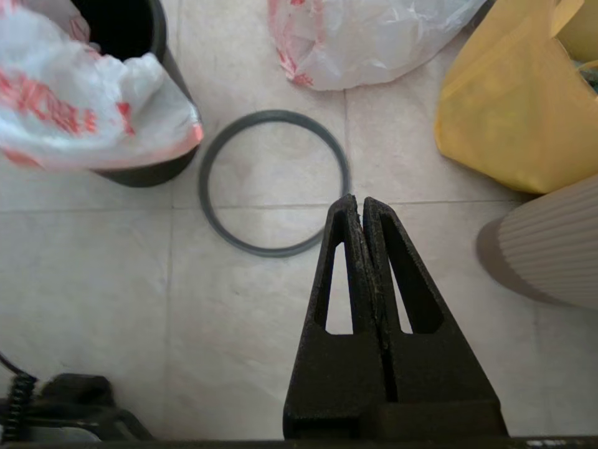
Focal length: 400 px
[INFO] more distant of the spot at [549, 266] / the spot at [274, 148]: The spot at [274, 148].
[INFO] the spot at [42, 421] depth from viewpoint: 39 cm.
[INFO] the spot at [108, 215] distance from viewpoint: 68 cm.
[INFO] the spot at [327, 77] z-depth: 61 cm.
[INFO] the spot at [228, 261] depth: 66 cm.
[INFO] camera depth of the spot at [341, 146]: 68 cm.
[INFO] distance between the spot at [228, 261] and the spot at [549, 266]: 47 cm.
